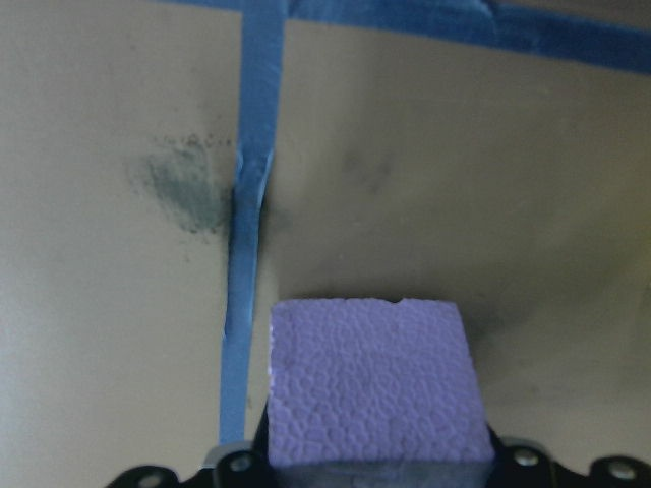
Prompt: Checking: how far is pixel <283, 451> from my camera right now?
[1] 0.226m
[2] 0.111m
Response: [2] 0.111m

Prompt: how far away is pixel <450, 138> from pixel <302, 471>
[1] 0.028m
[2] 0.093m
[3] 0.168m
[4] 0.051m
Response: [2] 0.093m

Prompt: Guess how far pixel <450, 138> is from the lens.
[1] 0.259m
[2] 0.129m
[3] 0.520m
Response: [2] 0.129m

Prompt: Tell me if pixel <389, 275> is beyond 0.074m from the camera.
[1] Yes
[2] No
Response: [1] Yes

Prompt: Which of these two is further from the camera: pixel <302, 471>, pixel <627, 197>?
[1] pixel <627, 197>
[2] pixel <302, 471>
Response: [1] pixel <627, 197>

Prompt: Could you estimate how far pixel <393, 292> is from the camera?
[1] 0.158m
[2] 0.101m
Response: [1] 0.158m

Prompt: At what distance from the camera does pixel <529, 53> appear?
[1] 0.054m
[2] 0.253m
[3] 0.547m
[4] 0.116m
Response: [4] 0.116m

